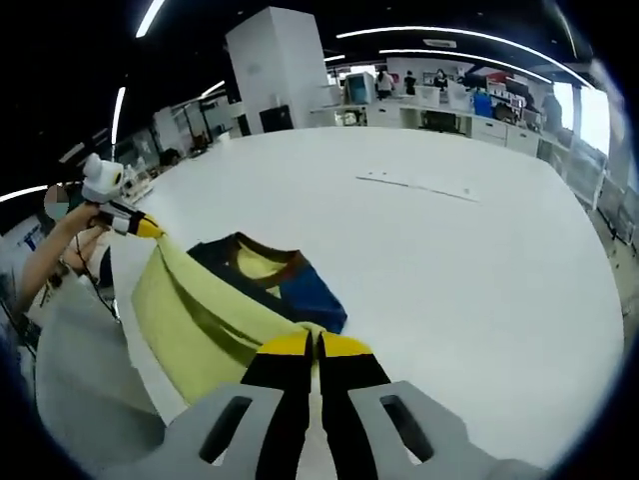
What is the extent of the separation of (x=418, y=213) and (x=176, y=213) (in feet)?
2.143

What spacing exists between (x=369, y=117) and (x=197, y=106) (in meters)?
5.771

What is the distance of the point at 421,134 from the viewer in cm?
73.3

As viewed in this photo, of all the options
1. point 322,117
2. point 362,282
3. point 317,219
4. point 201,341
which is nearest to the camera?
point 201,341

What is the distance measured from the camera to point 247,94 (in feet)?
8.518

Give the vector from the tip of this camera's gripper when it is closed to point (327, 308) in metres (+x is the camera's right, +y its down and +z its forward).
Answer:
(0.002, 0.018, 0.092)

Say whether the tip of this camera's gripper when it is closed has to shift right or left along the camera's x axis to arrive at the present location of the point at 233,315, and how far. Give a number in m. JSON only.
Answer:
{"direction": "left", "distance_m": 0.080}

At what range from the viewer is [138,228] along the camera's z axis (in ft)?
0.870

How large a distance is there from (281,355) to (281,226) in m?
0.306

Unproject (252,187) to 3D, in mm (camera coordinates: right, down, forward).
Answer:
(-176, -146, 553)

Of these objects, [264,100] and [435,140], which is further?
[264,100]

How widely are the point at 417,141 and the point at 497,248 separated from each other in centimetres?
57.5

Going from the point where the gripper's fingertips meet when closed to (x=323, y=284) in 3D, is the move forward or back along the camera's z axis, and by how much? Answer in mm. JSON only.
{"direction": "forward", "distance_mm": 120}

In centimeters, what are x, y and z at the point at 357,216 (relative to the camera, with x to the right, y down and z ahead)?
(7.2, -4.1, 35.7)

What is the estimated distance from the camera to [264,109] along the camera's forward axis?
2652 mm

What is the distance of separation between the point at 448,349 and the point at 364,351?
5.57 inches

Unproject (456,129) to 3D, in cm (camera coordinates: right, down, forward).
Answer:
(200.5, -157.9, 221.2)

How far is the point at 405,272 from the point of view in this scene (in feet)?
0.811

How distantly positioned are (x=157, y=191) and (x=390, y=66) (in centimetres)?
702.9

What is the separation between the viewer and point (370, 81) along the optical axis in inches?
70.72

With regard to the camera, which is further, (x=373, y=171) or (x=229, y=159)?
(x=229, y=159)

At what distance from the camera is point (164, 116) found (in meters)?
4.355

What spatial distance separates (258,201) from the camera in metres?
0.476

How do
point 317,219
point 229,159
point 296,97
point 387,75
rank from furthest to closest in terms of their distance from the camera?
point 387,75
point 296,97
point 229,159
point 317,219

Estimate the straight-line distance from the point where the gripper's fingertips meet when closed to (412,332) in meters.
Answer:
0.112

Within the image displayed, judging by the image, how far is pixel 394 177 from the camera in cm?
45.0

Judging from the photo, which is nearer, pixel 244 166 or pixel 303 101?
pixel 244 166
